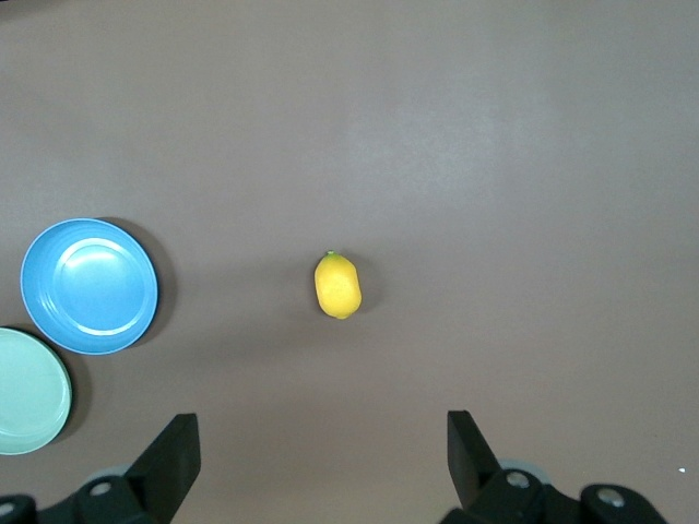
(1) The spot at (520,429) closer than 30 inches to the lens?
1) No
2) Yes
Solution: 2
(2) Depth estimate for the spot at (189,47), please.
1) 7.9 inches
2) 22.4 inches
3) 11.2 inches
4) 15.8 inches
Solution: 2
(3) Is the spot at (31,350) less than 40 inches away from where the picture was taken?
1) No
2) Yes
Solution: 2
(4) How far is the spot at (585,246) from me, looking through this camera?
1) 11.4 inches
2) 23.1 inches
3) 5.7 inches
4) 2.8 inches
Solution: 2
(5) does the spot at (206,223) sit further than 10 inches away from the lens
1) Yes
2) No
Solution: 1
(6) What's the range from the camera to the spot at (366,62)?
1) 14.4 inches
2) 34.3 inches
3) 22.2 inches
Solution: 3
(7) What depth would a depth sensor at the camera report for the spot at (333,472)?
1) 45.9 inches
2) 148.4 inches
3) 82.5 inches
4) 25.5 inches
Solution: 4
